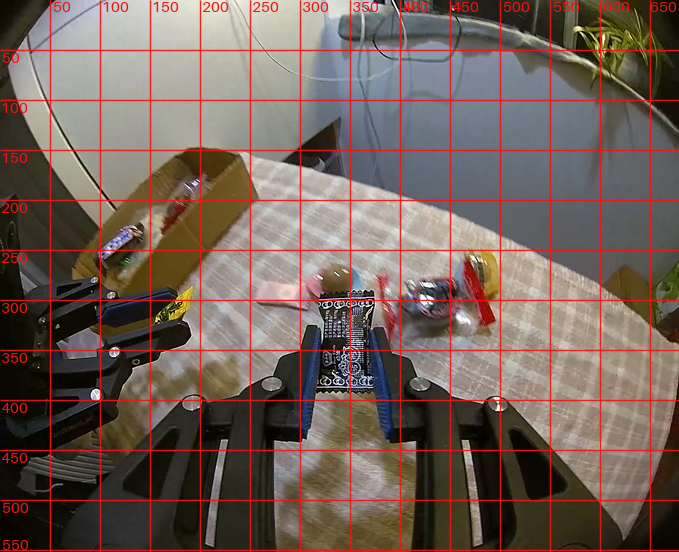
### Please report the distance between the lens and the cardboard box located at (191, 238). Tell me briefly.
247 mm.

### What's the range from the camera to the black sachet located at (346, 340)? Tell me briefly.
115 mm.

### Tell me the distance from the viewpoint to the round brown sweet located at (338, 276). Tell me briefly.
The depth is 220 mm.

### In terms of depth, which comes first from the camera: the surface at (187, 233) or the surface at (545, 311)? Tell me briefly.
That would be the surface at (545, 311).

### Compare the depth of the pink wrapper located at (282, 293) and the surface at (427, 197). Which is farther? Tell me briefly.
It would be the surface at (427, 197).

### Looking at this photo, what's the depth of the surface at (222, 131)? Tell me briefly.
About 431 mm from the camera.

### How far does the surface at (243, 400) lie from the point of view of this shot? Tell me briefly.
About 67 mm from the camera.

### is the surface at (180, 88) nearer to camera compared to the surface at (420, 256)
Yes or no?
no

